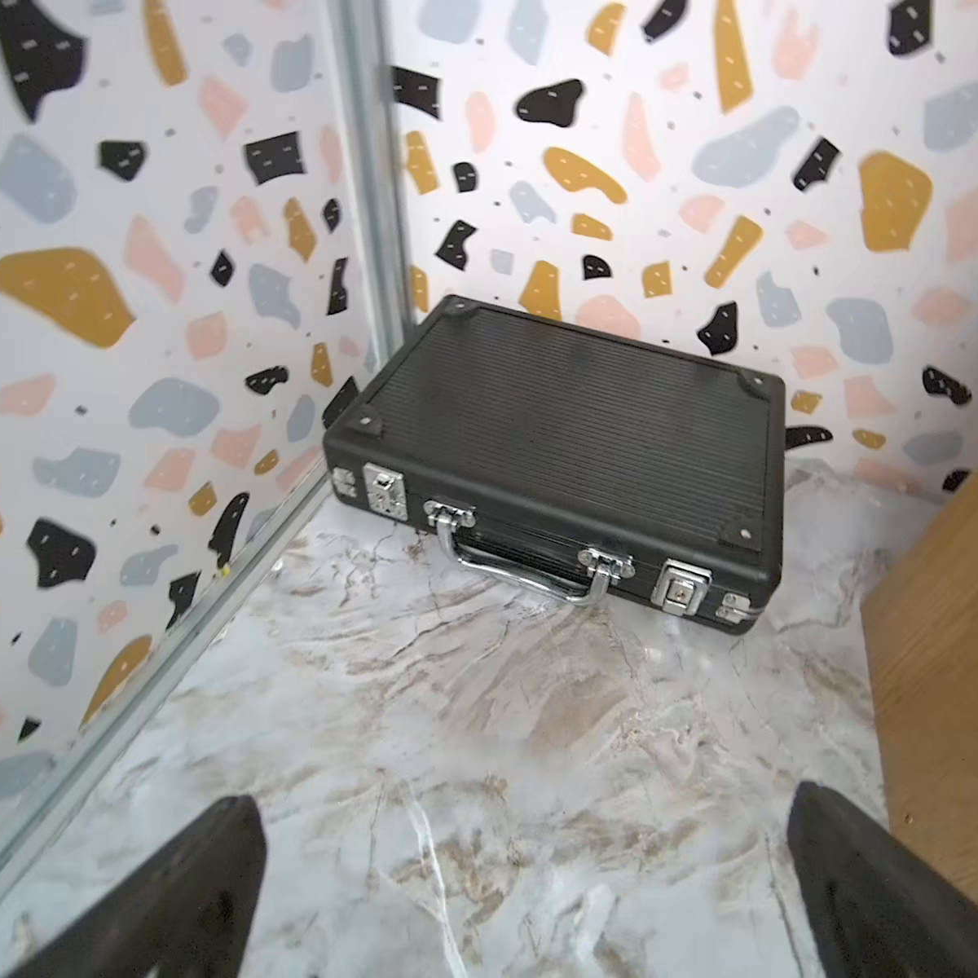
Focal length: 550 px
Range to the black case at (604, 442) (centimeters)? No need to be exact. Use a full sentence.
The black case at (604, 442) has a depth from the camera of 37 cm.

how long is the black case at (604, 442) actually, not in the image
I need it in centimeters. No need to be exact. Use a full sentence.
In the real world, the longest dimension of the black case at (604, 442) is about 29 cm.

